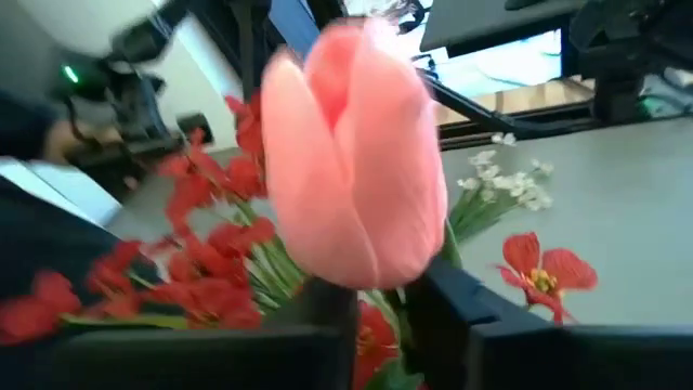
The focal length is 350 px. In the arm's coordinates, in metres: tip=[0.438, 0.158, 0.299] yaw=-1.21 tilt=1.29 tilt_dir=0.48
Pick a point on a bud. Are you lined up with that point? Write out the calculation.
Bud: pixel (352, 173)
Spot straight below the gripper: (386, 254)
Gap right in the image ≈ 0.005 m, after correcting for the viewing angle (in raw pixels, the point is left of the landing spot)
Gap up in the image ≈ -0.013 m, after correcting for the viewing angle (in raw pixels, the point is above the landing spot)
Image right, in the arm's axes = (cos(yaw), sin(yaw)) = (cos(-1.21), sin(-1.21)) = (0.353, -0.936)
Image up, in the arm's axes = (-sin(yaw), cos(yaw)) = (0.936, 0.353)
Move = gap right × image right + gap up × image up = 0.005 × (0.353, -0.936) + (-0.013) × (0.936, 0.353) = (-0.010, -0.009) m
Target = tip + move = (0.438, 0.158) + (-0.010, -0.009) = (0.428, 0.149) m
Length of the move = √((-0.010)² + (-0.009)²) = 0.013 m
Lined up (within 0.02 m)? 0.013 < 0.02, so yes
